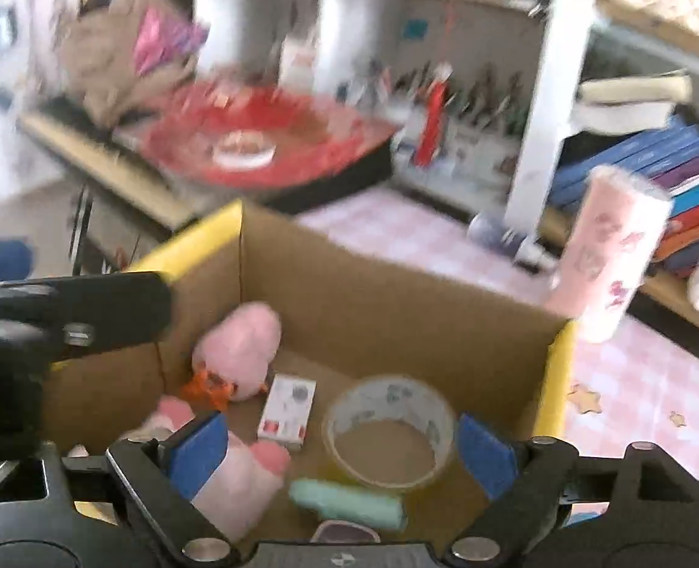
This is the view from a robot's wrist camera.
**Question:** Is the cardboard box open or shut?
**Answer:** Open at the top.

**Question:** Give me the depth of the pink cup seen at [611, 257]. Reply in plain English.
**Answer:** The pink cup seen at [611, 257] appears at a camera distance of 36.8 cm.

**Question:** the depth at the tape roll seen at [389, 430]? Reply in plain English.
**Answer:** From the lens, the tape roll seen at [389, 430] is about 31.1 cm away.

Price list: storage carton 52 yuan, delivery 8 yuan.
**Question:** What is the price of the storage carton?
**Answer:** The storage carton costs 52 yuan.

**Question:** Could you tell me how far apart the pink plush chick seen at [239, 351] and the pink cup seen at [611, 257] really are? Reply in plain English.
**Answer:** The Euclidean distance from the pink plush chick seen at [239, 351] to the pink cup seen at [611, 257] measures 32.8 cm.

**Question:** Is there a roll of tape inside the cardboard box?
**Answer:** Yes, there is.

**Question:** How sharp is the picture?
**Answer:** The picture is rather soft and blurry, especially in the background.

